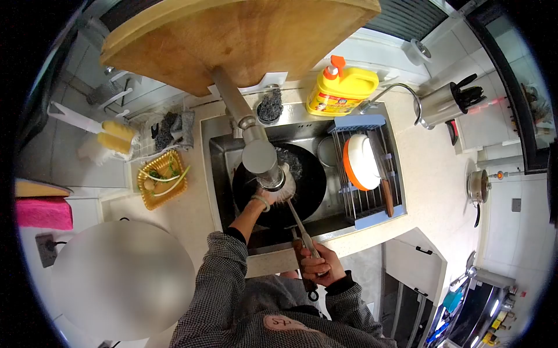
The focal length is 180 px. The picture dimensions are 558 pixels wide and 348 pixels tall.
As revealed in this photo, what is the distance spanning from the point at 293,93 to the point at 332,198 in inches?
22.71

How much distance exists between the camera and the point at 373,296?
59.19 inches

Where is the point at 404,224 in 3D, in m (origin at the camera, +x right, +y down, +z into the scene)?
(0.451, 0.161, 0.581)

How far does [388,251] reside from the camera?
48.77 inches

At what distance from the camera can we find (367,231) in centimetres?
56.5

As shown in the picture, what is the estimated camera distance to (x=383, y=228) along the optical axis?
57.4cm

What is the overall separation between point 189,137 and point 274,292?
590 millimetres

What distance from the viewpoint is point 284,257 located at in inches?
20.11

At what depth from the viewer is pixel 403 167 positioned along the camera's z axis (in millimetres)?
579

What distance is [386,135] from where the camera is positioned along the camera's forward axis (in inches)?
23.08

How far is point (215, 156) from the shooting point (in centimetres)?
50.3

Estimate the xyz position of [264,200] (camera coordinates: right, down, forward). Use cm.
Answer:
(-7.0, 5.1, 52.5)

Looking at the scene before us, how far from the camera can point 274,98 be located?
18.51 inches

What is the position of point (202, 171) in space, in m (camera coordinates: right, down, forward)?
(-0.258, -0.036, 0.490)

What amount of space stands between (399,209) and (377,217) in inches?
4.58

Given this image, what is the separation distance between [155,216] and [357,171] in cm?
69.2

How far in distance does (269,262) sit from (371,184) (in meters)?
0.409
